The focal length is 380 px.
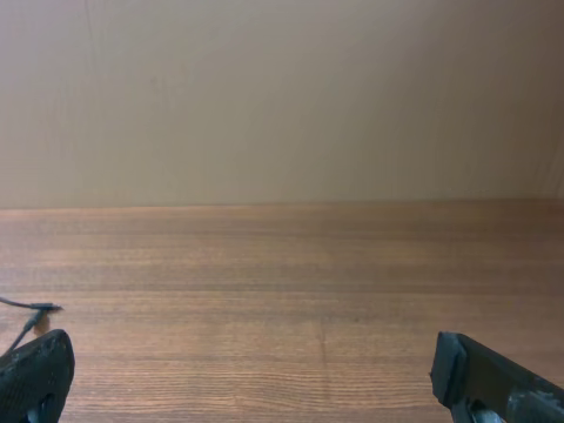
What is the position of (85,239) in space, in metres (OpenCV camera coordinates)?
(-0.275, 0.039, 0.515)

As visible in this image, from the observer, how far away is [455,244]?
51.4cm

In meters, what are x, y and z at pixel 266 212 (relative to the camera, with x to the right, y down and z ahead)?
(-0.026, 0.001, 0.598)

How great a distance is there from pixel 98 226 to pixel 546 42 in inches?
27.59

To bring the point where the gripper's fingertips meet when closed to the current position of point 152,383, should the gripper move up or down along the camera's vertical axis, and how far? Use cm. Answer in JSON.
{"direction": "down", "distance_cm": 10.6}

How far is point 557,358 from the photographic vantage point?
0.339 meters

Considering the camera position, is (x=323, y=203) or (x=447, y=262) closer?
(x=447, y=262)

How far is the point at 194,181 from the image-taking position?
609mm

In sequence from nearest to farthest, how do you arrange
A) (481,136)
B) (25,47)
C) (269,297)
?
(269,297) < (25,47) < (481,136)

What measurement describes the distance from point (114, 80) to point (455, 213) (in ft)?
1.799

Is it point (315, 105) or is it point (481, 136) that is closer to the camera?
point (315, 105)

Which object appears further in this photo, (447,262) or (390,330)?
(447,262)

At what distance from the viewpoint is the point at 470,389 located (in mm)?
85

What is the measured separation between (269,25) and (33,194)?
460mm

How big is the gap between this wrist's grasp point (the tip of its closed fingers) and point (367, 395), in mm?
245

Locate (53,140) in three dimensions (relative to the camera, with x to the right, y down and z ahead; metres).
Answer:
(-0.352, -0.110, 0.564)

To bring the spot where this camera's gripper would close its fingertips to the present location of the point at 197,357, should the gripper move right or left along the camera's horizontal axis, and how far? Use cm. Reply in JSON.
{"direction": "left", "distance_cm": 6.8}

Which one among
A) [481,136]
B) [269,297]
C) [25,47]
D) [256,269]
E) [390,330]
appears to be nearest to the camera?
[390,330]

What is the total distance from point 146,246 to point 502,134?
22.13 inches

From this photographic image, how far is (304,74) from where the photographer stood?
1.809 feet

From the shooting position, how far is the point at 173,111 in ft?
1.832

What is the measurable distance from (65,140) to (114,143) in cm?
7.6

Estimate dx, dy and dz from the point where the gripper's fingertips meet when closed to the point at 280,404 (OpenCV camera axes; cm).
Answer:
(0.4, 11.3, 19.6)

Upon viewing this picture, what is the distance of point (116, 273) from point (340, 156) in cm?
36.9

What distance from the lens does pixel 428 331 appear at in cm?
36.6

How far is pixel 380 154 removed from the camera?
0.612m

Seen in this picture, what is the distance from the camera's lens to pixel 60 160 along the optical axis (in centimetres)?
57.8
